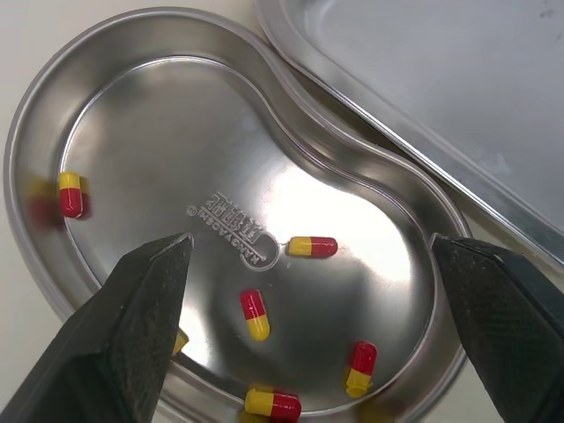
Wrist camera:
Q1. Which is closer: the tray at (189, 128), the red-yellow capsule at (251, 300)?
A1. The red-yellow capsule sits closer.

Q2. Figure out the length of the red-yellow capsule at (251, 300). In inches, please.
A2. 0.8 inches.

